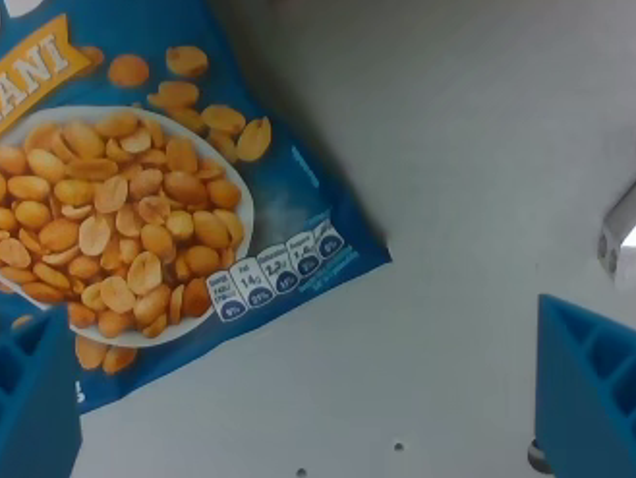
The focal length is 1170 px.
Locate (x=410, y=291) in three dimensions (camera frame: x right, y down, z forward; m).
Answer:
(0.032, 0.018, 0.401)

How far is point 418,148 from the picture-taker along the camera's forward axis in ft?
1.246

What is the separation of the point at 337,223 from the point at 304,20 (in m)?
0.064

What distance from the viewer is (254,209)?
1.192ft

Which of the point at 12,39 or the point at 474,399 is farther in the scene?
the point at 474,399

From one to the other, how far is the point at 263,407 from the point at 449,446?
0.070m

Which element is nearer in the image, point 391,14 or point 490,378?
point 391,14

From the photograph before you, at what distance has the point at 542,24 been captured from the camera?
0.365m

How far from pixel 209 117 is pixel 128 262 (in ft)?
0.196

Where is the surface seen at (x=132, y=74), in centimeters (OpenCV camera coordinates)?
(-5.3, -4.7, 33.7)

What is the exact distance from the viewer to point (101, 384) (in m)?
0.398

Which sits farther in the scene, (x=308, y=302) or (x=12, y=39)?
(x=308, y=302)

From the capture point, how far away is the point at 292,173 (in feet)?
1.177

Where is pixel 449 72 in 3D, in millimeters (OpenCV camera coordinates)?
(41, -52, 370)

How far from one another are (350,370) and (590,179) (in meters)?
0.105

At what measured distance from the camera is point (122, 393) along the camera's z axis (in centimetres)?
40.1

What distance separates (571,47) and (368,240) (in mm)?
87

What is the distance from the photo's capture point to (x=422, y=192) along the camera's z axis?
15.20 inches

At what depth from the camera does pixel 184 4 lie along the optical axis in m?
0.330

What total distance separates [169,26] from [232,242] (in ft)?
0.240

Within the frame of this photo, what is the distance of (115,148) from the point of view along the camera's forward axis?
0.351m
